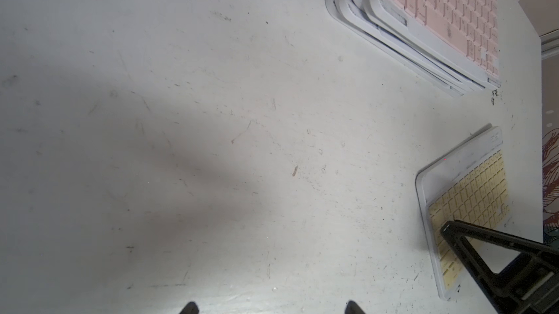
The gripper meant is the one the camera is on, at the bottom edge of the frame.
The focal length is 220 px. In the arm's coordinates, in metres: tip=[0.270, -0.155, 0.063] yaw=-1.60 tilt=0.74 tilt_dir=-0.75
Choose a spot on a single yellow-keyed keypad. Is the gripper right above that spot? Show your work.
Single yellow-keyed keypad: at (465, 194)
Spot straight below the gripper: (226, 277)
Gap right in the image ≈ 0.328 m
Gap up in the image ≈ 0.054 m
Image right, in the arm's axes = (cos(yaw), sin(yaw)) = (cos(-1.60), sin(-1.60)) = (-0.029, -1.000)
Image up, in the arm's axes = (-sin(yaw), cos(yaw)) = (1.000, -0.029)
Move = gap right × image right + gap up × image up = 0.328 × (-0.029, -1.000) + 0.054 × (1.000, -0.029) = (0.044, -0.330) m
New position = tip + move = (0.270, -0.155) + (0.044, -0.330) = (0.314, -0.485) m
Length of the move = √(0.044² + (-0.330)²) = 0.333 m
Lined up (within 0.02 m)? 0.333 ≥ 0.02, so no
